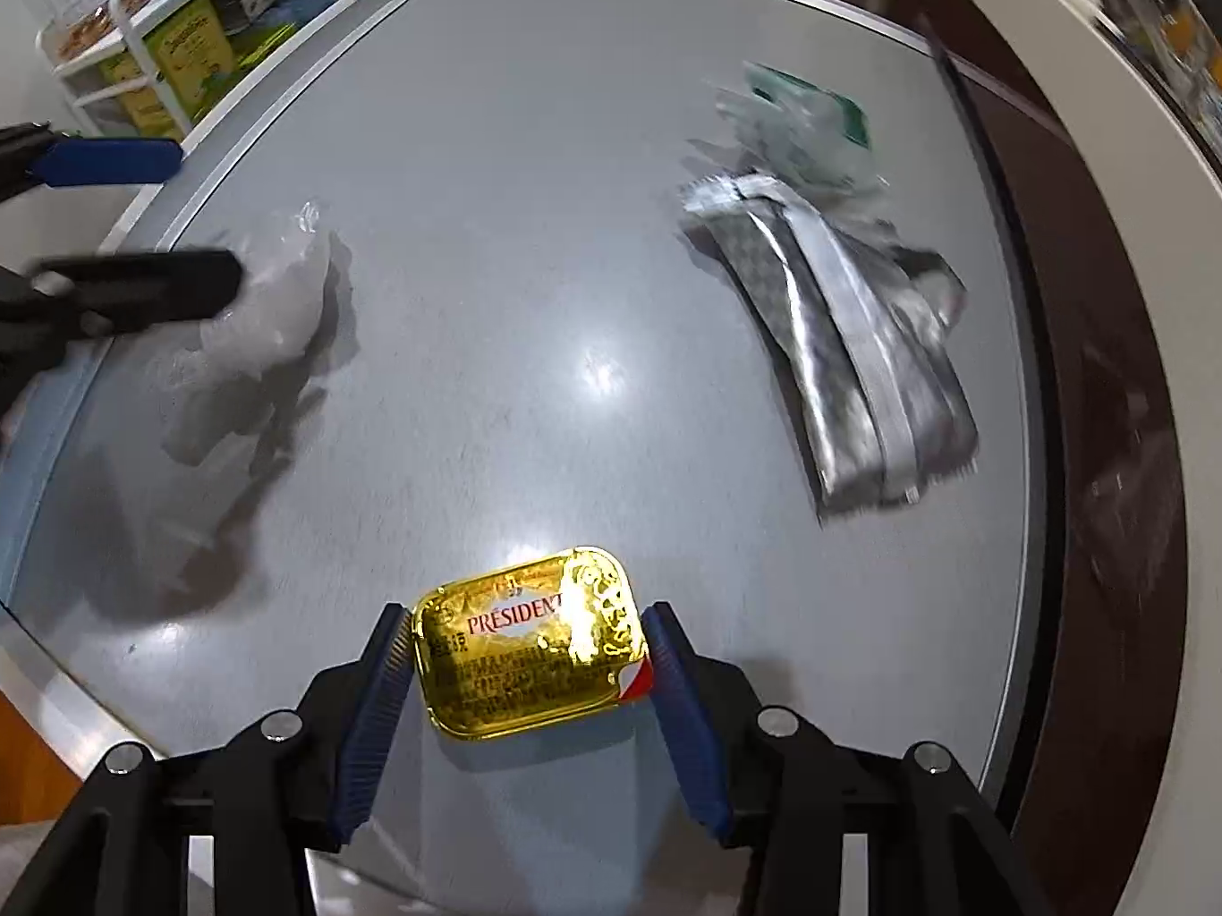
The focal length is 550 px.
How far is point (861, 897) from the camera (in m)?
0.100
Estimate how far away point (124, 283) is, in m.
0.083
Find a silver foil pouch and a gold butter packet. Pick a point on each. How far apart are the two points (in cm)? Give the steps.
Silver foil pouch: at (852, 343), depth ≈ 13.0 cm
Gold butter packet: at (530, 642), depth ≈ 11.1 cm
Difference across the image ≈ 11.5 cm
Depth difference = 13.0 − 11.1 = 1.9 cm
Total distance = √(difference across the image² + depth difference²) = √(11.5² + 1.9²) = 11.7 cm
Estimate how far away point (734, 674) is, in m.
0.089
